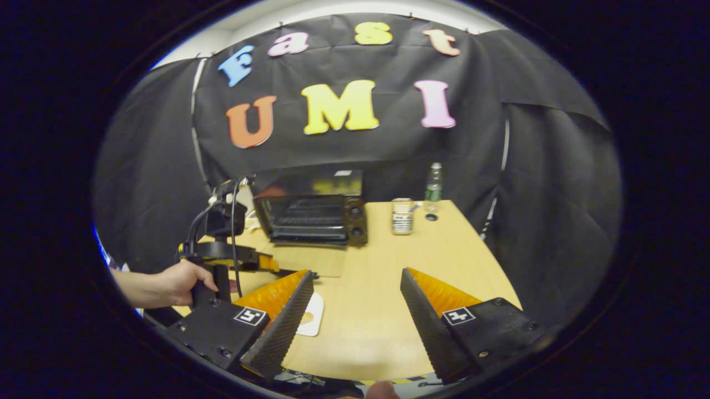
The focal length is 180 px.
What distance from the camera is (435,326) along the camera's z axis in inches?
2.54

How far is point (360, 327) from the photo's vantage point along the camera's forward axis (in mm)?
293

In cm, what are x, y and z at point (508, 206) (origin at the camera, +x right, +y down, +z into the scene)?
(84.8, 2.5, 72.6)

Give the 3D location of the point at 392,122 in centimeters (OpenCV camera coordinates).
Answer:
(17.6, -44.6, 77.5)

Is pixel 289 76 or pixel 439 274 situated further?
pixel 289 76

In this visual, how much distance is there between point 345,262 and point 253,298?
1.422ft

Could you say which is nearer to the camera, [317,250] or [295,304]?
[295,304]

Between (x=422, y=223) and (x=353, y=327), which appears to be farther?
(x=422, y=223)

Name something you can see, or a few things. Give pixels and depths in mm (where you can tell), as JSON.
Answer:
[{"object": "water bottle", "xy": [433, 183]}, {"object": "plate", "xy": [313, 316], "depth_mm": 321}, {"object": "wire holder", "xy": [402, 216]}, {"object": "oven", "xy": [310, 219], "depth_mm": 633}]

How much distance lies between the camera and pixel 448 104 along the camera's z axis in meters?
0.69

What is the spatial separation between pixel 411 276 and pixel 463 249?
467mm

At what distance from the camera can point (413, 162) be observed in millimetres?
853

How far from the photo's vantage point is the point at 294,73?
0.64 metres

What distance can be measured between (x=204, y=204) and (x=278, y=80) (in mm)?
909

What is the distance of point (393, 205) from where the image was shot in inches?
25.08

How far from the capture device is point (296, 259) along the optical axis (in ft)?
1.71

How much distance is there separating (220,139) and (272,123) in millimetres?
338

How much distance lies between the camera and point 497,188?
840mm
